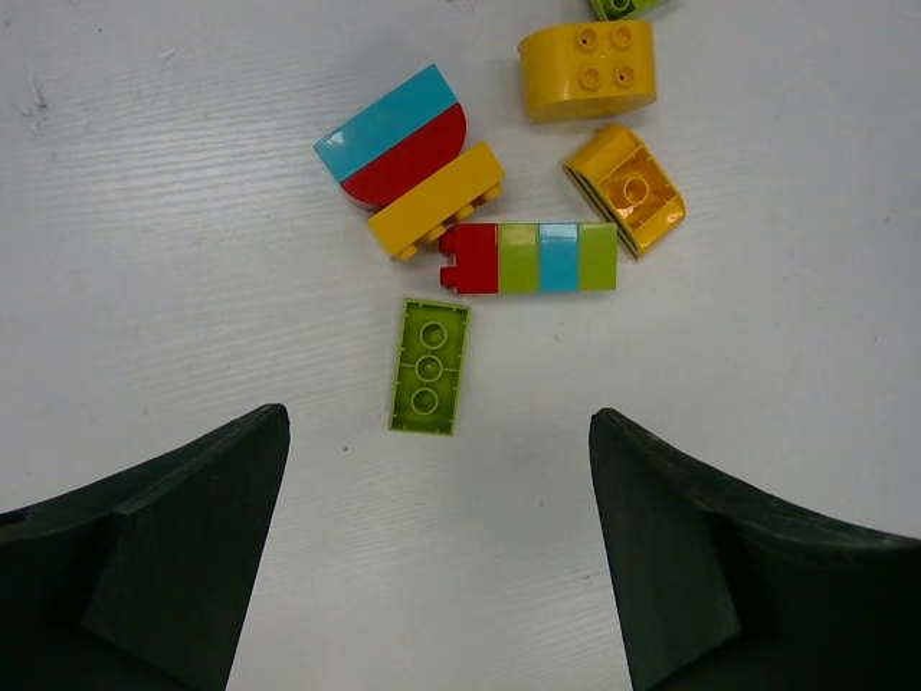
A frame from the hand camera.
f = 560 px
Which direction, left or right, aligns the end effector with the lime-green brick @ <520, 265>?
Options: left | right
-> right
What is the forward (approach-axis) distance from the jaw tips to the lime-green brick @ <520, 265>?
Options: 111 mm | 164 mm | 76 mm
-> 111 mm
Could you work out how far sideways the hand must move to line up with the green brick @ <429, 360>? A rough figure will do.
-> Left: 7 mm
How far forward, along the gripper's axis, is the green brick @ <429, 360> from the tips of the jaws?
Options: 88 mm | 43 mm | 21 mm
-> 88 mm
